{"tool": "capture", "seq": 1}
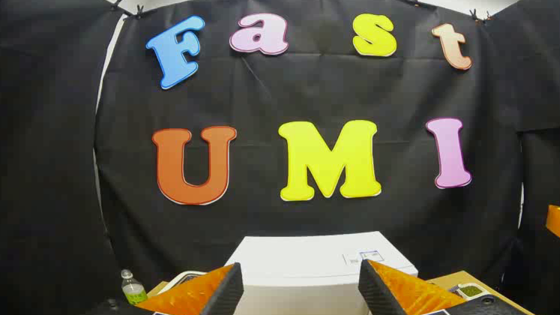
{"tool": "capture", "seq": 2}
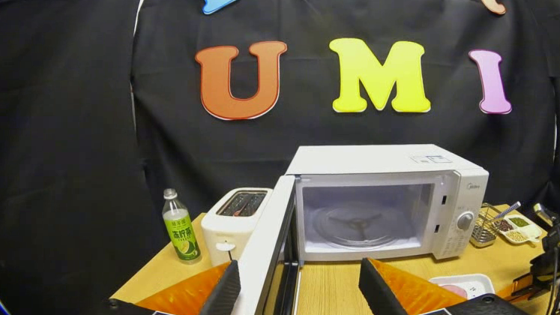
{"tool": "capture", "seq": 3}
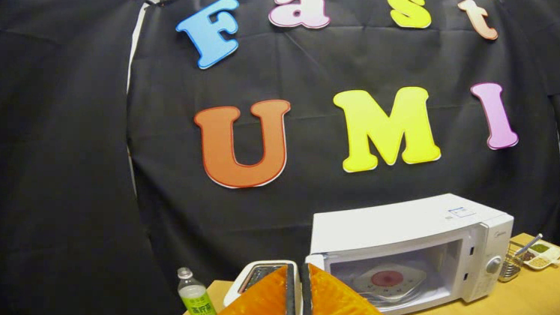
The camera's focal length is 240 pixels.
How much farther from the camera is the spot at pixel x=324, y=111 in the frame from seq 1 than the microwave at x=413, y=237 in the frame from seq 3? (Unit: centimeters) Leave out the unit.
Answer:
44.9
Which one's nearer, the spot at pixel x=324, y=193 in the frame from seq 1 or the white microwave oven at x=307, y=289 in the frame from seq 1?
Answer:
white microwave oven at x=307, y=289 in the frame from seq 1
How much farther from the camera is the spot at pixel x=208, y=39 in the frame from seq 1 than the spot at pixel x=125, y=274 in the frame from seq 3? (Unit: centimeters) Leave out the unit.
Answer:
24.5
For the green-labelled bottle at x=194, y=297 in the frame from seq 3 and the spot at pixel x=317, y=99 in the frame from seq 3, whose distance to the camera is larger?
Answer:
spot at pixel x=317, y=99 in the frame from seq 3
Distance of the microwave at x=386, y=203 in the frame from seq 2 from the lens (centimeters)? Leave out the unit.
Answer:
59.2
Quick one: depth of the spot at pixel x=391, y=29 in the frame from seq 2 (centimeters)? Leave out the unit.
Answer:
64.8
